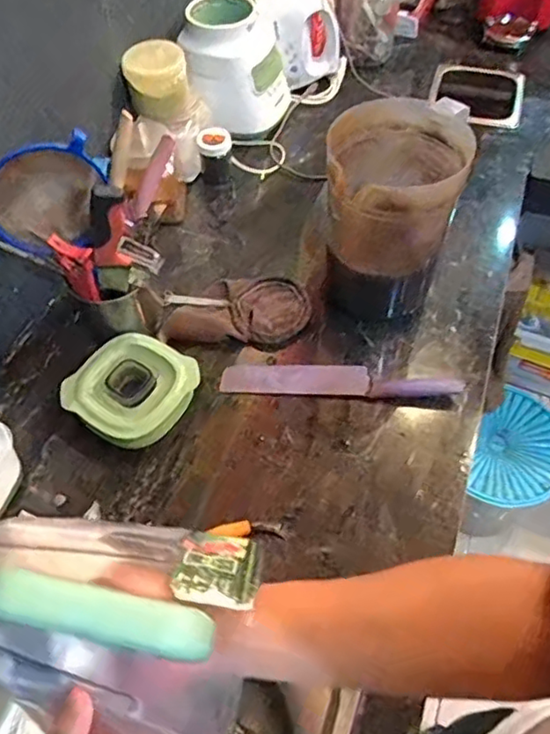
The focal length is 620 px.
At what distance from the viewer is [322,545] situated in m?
0.673

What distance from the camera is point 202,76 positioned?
0.965 metres

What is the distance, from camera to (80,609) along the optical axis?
35.0 centimetres

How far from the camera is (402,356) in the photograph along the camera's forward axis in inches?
31.83

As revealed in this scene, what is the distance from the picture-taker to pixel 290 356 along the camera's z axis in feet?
2.660

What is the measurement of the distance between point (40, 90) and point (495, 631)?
2.425 feet

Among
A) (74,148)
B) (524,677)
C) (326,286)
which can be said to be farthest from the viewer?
(326,286)

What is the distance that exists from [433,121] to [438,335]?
272mm

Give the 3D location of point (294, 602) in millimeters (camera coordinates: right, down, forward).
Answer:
(12, 151, 407)

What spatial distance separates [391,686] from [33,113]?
71.3cm

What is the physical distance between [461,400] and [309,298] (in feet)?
0.786

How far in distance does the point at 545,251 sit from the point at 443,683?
1368 millimetres

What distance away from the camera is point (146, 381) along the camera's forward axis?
0.753 metres

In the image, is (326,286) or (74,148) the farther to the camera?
(326,286)

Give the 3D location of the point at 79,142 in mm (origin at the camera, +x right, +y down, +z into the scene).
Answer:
(-202, -233, 616)

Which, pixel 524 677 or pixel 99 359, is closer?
pixel 524 677

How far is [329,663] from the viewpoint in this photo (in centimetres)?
40.3

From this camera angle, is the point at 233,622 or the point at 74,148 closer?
the point at 233,622

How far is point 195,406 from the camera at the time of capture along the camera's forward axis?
0.773 meters

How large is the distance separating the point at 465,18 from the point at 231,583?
1285 millimetres

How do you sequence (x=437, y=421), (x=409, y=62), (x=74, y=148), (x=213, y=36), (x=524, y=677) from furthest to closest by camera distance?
1. (x=409, y=62)
2. (x=213, y=36)
3. (x=437, y=421)
4. (x=74, y=148)
5. (x=524, y=677)

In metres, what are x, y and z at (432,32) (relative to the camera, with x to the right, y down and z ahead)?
(0.333, -0.710, 1.283)

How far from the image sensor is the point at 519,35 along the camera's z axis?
1.204 metres
